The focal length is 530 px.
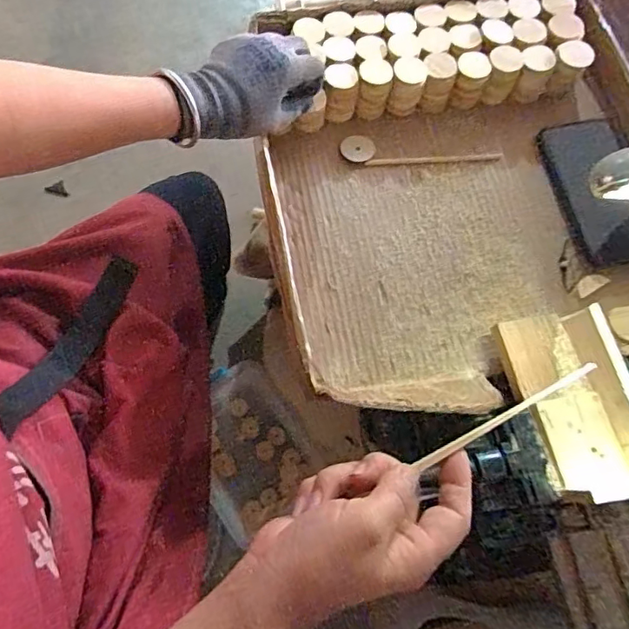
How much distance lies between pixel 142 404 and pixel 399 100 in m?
0.41

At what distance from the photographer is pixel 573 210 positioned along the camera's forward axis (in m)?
0.56

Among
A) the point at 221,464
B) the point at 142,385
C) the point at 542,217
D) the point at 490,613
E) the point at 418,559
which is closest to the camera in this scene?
the point at 418,559

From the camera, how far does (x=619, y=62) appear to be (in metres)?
0.57

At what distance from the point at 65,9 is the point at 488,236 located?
1523 mm

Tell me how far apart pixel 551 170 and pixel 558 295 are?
139 mm

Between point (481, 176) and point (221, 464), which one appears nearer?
point (481, 176)

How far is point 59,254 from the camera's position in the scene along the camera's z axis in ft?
1.75

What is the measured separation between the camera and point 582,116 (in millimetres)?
582

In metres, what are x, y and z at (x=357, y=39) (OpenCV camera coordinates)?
(0.047, -0.300, 0.551)

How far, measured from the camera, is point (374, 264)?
0.53m

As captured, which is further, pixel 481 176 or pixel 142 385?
pixel 481 176

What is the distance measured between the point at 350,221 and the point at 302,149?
0.317 ft

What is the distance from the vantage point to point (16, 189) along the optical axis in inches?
46.00

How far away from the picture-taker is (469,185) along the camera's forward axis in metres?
0.57

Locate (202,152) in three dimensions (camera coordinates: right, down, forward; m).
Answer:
(-0.265, -0.386, 1.193)

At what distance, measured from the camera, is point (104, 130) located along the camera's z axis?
38.7cm

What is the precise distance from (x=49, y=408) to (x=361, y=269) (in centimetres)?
31.1

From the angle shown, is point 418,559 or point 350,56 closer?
point 418,559

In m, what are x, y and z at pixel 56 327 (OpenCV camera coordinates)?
(-0.256, 0.012, 0.501)

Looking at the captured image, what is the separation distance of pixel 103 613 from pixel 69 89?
38.3 centimetres

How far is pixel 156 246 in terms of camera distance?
0.56 metres

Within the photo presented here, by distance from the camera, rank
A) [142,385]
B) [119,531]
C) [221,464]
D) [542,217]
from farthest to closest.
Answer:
[221,464]
[542,217]
[142,385]
[119,531]
